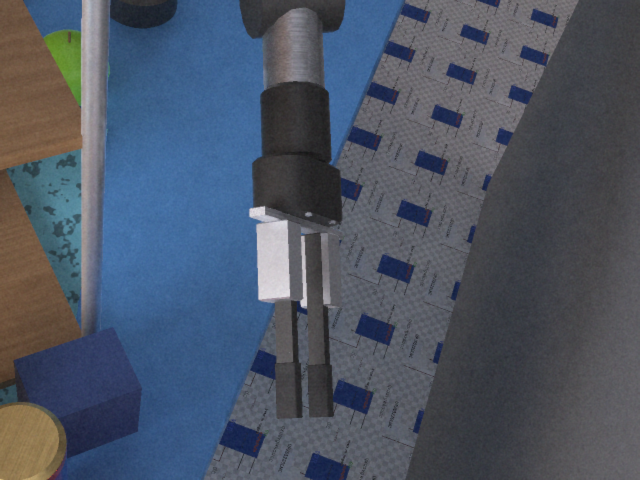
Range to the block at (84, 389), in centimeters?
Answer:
65.9 cm
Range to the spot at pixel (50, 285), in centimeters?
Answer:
76.4 cm
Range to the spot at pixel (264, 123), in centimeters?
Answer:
68.4 cm
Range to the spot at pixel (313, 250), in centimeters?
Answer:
69.6 cm
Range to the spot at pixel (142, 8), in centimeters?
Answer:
94.1 cm
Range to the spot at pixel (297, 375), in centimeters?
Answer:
64.2 cm
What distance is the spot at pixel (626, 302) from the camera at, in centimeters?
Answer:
77.1 cm
